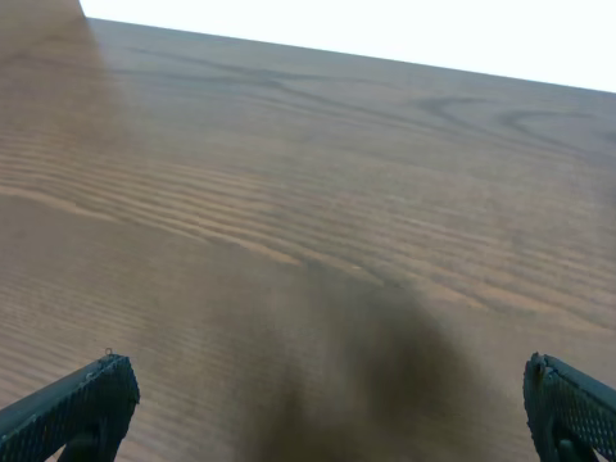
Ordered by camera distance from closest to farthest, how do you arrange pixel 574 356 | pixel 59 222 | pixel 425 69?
1. pixel 574 356
2. pixel 59 222
3. pixel 425 69

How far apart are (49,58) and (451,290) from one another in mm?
569

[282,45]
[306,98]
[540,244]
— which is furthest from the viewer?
[282,45]

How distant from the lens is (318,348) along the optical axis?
0.882 ft

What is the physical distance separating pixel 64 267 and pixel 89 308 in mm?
46

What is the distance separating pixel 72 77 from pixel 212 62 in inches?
6.56

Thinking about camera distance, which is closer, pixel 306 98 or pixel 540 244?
pixel 540 244

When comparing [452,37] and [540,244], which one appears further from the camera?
[452,37]

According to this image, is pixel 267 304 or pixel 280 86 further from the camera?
pixel 280 86

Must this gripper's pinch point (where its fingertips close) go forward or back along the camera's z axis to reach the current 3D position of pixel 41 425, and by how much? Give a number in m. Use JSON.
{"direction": "back", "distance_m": 0.026}

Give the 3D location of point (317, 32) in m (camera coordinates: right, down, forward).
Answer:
(0.013, -0.256, 0.536)

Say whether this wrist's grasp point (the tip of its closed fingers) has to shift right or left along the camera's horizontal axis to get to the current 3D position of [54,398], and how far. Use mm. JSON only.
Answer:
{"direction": "left", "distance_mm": 47}

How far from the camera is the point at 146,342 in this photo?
0.27 meters

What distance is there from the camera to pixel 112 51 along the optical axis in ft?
1.83

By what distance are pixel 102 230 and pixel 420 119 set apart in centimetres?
32.8

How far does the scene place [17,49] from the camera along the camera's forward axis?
55.4 centimetres

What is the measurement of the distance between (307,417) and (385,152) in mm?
261

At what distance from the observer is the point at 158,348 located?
27.1 cm

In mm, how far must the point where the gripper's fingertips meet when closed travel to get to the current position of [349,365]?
175

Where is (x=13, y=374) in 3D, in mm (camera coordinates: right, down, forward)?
(-181, 88, 261)

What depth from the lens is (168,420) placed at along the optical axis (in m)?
0.24

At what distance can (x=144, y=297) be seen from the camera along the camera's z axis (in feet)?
0.98

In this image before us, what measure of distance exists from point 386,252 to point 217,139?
213 millimetres

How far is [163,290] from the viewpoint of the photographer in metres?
0.30

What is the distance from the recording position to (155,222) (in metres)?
0.35

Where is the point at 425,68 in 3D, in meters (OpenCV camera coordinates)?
(0.150, -0.206, 0.523)

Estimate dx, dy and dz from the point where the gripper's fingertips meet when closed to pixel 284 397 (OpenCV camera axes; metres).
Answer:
(-0.017, 0.065, 0.153)
